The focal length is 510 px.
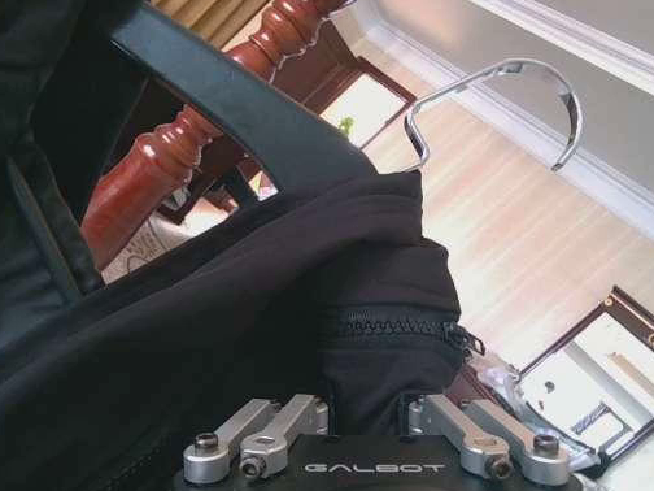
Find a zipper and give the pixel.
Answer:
(389, 327)

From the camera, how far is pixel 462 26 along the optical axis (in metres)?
3.79

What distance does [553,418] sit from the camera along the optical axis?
8.966ft

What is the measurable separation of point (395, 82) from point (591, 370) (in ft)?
10.05

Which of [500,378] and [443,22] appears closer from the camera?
[500,378]

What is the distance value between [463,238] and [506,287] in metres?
0.52

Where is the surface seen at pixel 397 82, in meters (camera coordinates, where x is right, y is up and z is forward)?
(0.660, 1.514, 4.804)

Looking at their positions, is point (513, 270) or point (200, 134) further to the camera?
point (513, 270)

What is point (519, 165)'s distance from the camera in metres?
3.88

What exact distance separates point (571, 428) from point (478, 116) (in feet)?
8.27

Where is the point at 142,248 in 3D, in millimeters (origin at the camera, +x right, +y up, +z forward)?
(-1003, -19, 2766)

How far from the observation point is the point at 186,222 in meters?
3.88

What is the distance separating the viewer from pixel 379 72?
195.66 inches

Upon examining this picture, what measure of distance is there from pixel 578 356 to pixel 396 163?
6.909 ft

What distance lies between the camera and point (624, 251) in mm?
3275

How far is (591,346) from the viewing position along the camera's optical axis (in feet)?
10.09

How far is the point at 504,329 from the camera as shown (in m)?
3.41

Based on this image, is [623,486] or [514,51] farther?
[514,51]
